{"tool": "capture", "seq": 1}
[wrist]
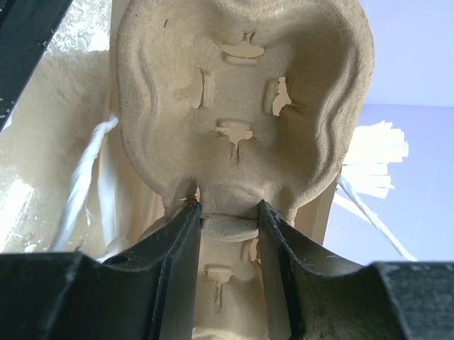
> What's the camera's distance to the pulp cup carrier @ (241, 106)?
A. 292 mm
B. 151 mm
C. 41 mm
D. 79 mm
B
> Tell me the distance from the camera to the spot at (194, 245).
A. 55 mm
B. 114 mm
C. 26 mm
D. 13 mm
B
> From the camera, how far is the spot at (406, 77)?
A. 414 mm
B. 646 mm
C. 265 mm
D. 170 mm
B
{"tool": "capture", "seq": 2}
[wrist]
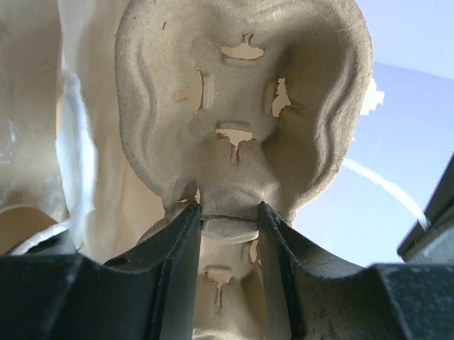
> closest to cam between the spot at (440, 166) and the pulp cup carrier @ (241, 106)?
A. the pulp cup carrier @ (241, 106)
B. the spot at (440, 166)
A
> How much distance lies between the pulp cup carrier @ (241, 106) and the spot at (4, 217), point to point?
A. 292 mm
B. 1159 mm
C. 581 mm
A
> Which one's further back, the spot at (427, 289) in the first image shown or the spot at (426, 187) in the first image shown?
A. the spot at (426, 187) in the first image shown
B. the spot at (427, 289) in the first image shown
A
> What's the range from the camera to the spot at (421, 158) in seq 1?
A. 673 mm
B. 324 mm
A
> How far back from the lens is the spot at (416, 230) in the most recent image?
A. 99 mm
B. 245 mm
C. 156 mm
C
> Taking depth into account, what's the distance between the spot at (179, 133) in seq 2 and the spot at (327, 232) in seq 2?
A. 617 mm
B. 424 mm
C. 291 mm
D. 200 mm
A
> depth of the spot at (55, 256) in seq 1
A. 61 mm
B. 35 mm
B
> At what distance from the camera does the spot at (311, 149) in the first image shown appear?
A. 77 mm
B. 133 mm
B
